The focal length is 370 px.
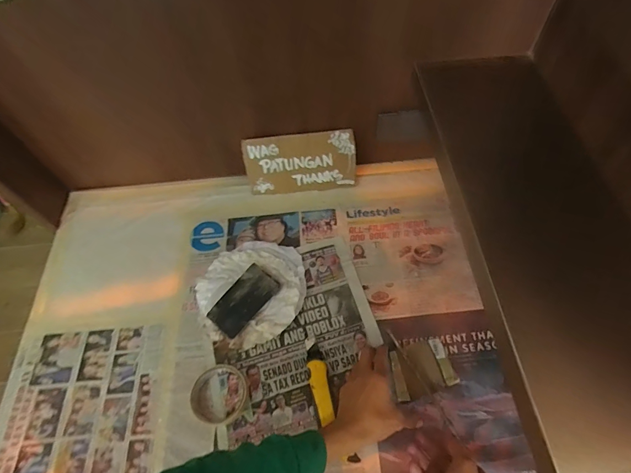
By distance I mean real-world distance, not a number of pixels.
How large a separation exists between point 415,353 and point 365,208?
0.974ft

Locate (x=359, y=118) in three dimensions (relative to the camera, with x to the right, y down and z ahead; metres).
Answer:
(0.086, -0.224, 0.703)

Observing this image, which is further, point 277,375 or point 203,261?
point 203,261

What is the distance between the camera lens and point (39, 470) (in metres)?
0.55

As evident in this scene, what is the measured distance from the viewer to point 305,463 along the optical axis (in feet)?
1.35

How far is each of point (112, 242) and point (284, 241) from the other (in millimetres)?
328

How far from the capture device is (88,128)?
1092mm

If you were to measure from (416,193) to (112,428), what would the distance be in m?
0.66

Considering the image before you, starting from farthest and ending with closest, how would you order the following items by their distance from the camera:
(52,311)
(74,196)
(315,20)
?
1. (74,196)
2. (52,311)
3. (315,20)

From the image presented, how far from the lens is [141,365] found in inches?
24.12

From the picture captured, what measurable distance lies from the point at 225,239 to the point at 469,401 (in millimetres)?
507

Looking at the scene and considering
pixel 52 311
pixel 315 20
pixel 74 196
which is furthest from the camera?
pixel 74 196

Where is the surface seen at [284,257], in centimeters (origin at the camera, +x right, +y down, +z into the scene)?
(-5.4, 3.9, 68.1)

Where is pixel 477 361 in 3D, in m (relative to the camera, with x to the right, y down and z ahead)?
(0.260, 0.200, 0.581)

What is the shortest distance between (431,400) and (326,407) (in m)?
0.16

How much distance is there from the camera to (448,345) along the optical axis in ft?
1.97

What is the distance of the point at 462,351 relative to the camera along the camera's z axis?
593mm

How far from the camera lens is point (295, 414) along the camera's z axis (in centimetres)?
56.2

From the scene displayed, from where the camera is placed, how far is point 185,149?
2.611ft

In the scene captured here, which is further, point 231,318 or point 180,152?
point 180,152

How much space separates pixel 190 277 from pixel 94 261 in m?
0.19

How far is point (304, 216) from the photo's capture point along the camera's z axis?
29.27 inches

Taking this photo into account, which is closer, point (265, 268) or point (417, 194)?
point (265, 268)
